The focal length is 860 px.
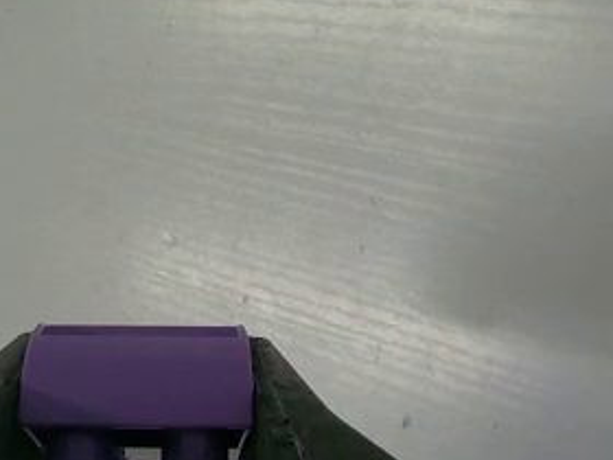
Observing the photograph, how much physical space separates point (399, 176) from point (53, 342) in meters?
0.13

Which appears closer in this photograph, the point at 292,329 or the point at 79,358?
the point at 79,358

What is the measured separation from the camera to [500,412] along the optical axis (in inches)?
9.08

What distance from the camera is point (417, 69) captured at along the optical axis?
0.23 m

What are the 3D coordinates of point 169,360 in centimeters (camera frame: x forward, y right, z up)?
(12.7, -2.0, -1.9)

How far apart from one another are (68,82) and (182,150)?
5.2cm

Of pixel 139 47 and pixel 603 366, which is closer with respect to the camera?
pixel 603 366

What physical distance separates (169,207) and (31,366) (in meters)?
0.15

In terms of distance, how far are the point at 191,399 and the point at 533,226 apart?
0.13 metres

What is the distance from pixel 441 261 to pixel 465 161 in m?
0.03

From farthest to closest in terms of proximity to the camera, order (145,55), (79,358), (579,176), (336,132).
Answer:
(145,55)
(336,132)
(579,176)
(79,358)

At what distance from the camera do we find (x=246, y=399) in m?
0.12

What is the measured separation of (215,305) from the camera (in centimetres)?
26.7

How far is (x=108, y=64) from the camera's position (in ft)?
0.92

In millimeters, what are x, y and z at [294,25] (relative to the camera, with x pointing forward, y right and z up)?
(248, -4, 58)

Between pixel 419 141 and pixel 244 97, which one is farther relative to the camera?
pixel 244 97

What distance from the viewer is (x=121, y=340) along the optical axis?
128 mm

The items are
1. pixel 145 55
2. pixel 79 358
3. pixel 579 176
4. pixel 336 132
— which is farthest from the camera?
pixel 145 55

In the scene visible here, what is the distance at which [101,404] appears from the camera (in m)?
0.12

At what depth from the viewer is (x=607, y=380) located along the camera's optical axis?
0.22 m

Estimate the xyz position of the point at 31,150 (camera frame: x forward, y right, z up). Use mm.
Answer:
(297, -98, 29)

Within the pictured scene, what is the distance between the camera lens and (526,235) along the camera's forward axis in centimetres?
22.5

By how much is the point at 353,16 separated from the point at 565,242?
3.21 inches
